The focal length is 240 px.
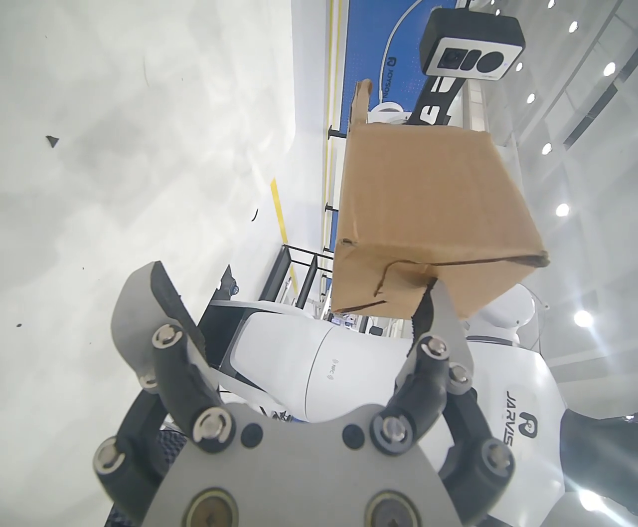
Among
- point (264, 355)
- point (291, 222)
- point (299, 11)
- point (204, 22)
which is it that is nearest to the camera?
point (204, 22)

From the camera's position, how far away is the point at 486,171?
113 mm

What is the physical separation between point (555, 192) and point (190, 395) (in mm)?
5763

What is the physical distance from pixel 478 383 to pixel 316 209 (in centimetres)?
360.5

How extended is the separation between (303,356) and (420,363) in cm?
43.8

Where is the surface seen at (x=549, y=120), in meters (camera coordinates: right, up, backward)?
(4.520, 2.734, -3.980)

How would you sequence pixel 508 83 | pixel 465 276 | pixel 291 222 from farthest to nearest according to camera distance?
pixel 508 83 > pixel 291 222 > pixel 465 276

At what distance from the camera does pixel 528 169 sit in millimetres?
4342

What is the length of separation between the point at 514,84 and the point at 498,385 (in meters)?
7.668

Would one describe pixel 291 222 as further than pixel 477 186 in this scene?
Yes

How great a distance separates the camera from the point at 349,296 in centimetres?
13.8

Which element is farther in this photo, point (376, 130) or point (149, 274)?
point (376, 130)

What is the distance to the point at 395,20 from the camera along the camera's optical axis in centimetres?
201.3

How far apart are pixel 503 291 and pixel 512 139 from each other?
6905 mm

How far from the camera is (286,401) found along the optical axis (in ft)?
1.568

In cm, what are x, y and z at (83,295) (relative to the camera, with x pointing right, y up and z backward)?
(-18.8, -2.3, -19.3)

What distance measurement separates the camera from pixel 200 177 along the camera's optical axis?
0.301 m

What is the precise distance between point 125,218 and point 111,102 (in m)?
0.094

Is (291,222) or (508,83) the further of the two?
(508,83)

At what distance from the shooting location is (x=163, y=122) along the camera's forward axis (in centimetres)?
22.3

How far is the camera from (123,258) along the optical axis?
8.80 inches

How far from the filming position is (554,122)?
3.862 metres

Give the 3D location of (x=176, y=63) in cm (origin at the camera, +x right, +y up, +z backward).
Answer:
(-12.3, 19.5, -21.4)
